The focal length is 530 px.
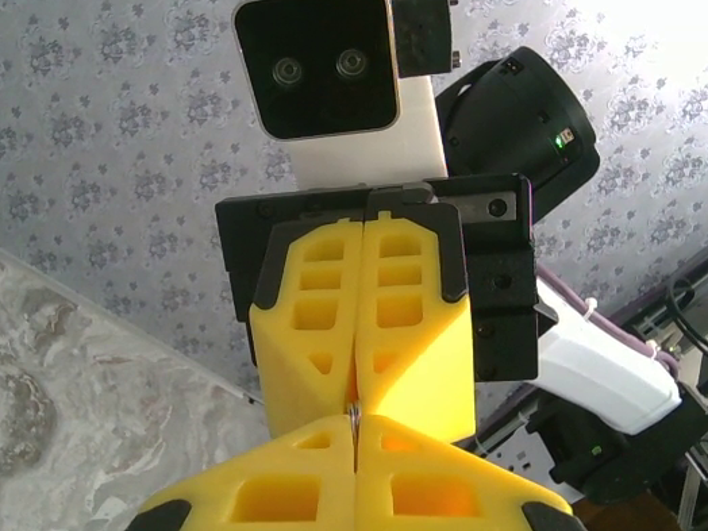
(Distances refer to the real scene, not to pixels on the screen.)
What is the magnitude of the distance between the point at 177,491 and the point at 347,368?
45 millimetres

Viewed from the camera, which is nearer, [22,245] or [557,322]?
[557,322]

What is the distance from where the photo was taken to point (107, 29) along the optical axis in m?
0.58

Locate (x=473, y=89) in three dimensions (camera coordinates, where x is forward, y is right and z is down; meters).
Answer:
(0.235, 0.053, -0.079)

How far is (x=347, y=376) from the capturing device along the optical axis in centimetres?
10.5

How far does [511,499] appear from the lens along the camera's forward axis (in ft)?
0.21

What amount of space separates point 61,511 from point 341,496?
545 mm

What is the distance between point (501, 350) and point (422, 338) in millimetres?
74

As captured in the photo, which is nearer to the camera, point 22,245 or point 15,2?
point 15,2

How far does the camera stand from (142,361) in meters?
0.69

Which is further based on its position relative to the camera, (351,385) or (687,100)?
(687,100)

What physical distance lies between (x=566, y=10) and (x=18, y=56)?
2.064 ft

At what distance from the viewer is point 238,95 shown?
625 mm

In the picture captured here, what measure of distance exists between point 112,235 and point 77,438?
0.28 metres

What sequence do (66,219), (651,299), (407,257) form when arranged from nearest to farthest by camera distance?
(407,257) < (66,219) < (651,299)

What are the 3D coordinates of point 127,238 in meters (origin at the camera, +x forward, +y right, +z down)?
(0.716, -0.309, -0.037)

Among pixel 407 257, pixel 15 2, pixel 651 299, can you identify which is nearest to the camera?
pixel 407 257

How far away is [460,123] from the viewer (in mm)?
231

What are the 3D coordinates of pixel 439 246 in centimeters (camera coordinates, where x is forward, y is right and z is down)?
(13.3, 2.1, -0.5)

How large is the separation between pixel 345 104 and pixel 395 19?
0.03 m

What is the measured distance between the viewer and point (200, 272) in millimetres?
746

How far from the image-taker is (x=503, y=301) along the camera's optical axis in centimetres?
17.3

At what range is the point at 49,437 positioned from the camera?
0.53 meters
